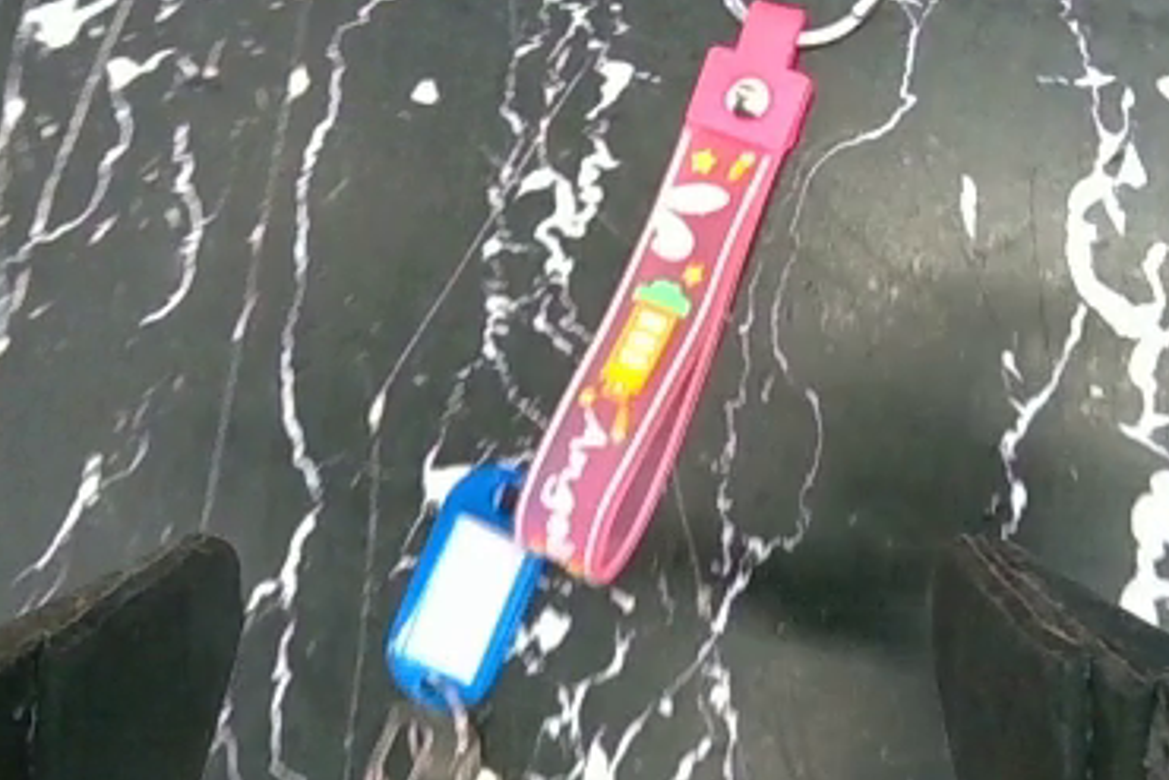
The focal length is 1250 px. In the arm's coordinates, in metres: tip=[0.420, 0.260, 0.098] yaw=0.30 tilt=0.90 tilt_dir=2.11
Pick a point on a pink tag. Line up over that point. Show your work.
Pink tag: at (617, 431)
Where the gripper would land: (717, 506)
Error right in the picture: about -0.013 m
Error up in the picture: about 0.013 m
Picture right, in the arm's axes = (cos(yaw), sin(yaw)) = (cos(0.30), sin(0.30)) = (0.955, 0.296)
Picture up, in the arm's axes = (-sin(yaw), cos(yaw)) = (-0.296, 0.955)
Move = error right * picture right + error up * picture up = -0.013 * (0.955, 0.296) + 0.013 * (-0.296, 0.955) = (-0.016, 0.009) m
Goal = tip + move = (0.420, 0.260) + (-0.016, 0.009) = (0.404, 0.269) m
Distance to move = sqrt((-0.016)^2 + 0.009^2) = 0.018 m
Lined up before the move (within 0.02 m)? 0.018 < 0.02, so yes
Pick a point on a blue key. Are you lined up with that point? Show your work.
Blue key: at (475, 579)
Where the gripper would land: (717, 506)
Error right in the picture: about -0.045 m
Error up in the picture: about -0.014 m
Picture right, in the arm's axes = (cos(yaw), sin(yaw)) = (cos(0.30), sin(0.30)) = (0.955, 0.296)
Picture up, in the arm's axes = (-sin(yaw), cos(yaw)) = (-0.296, 0.955)
Move = error right * picture right + error up * picture up = -0.045 * (0.955, 0.296) + (-0.014) * (-0.296, 0.955) = (-0.039, -0.027) m
Goal = tip + move = (0.420, 0.260) + (-0.039, -0.027) = (0.381, 0.233) m
Distance to move = sqrt((-0.039)^2 + (-0.027)^2) = 0.047 m
Lined up (within 0.02 m)? 0.047 >= 0.02, so no
